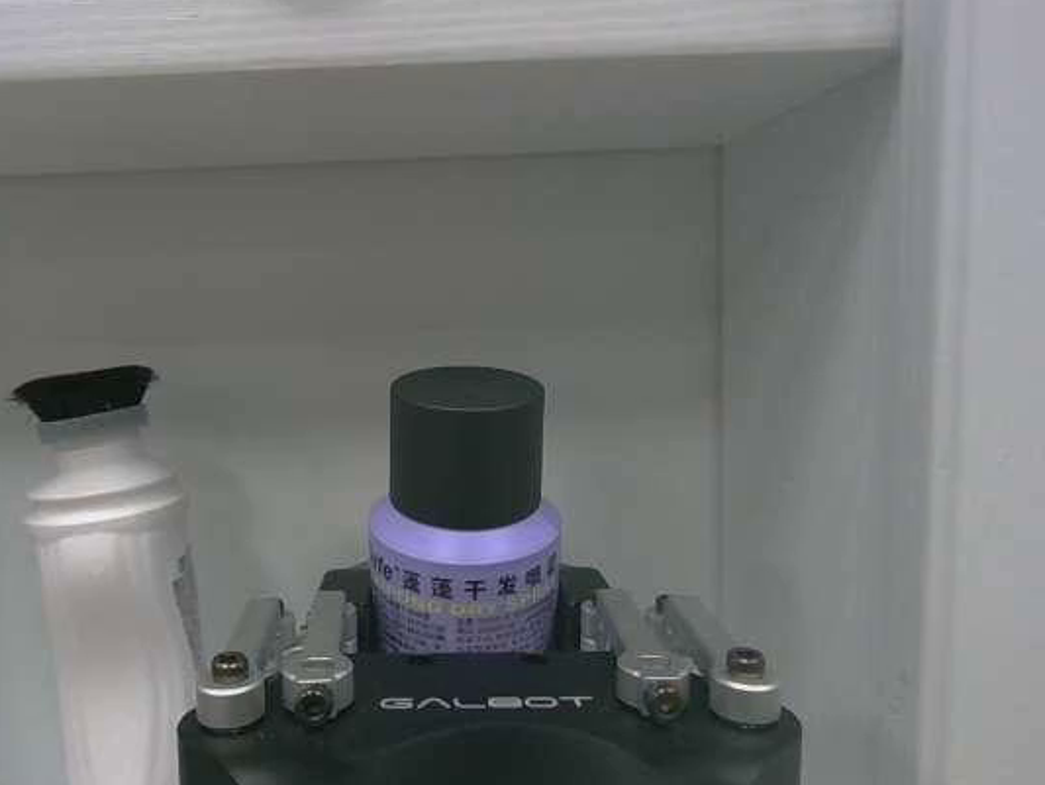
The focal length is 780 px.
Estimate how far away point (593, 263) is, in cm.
24.9
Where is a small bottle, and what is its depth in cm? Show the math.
Position in the image: (106, 521)
Edge pixels: (49, 628), (195, 613)
Size in the image = sqrt((195 - 49)**2 + (628 - 613)**2) = 147 px
True size ~ 3.5 cm
Depth = focal length * true size / size in the image = 780 * 3.5 / 147 = 18.6 cm
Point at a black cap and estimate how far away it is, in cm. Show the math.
Position in the image: (71, 397)
Edge pixels: (19, 404), (147, 385)
Size in the image = sqrt((147 - 19)**2 + (404 - 385)**2) = 129 px
True size ~ 3.0 cm
Depth = focal length * true size / size in the image = 780 * 3.0 / 129 = 18.1 cm
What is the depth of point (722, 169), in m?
0.245
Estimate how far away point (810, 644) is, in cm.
19.8
